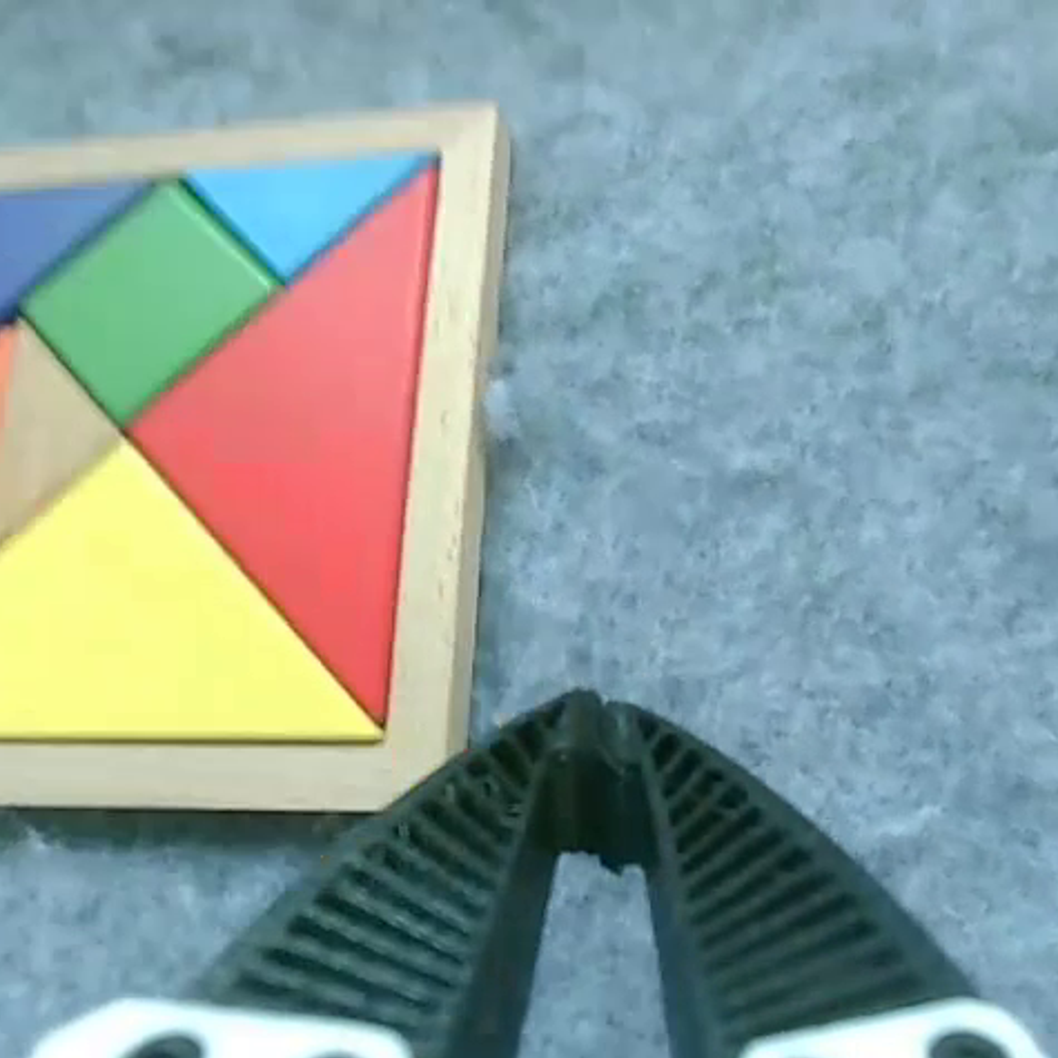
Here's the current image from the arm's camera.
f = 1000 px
- the light blue triangle at [288, 210] → the yellow triangle at [114, 624] length: 7.4 cm
- the red triangle at [281, 439] z distance from camera: 15.9 cm
- width across the green square: 3.4 cm
- distance between the red triangle at [281, 439] and the green square at [139, 306]: 3.8 cm
